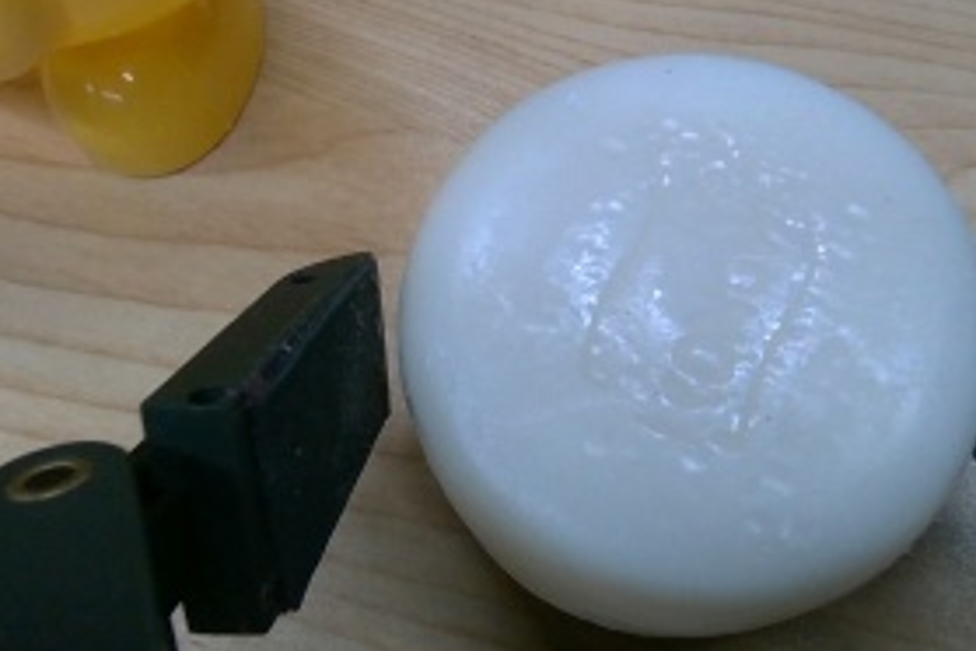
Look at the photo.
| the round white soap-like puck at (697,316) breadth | 5.6 centimeters |
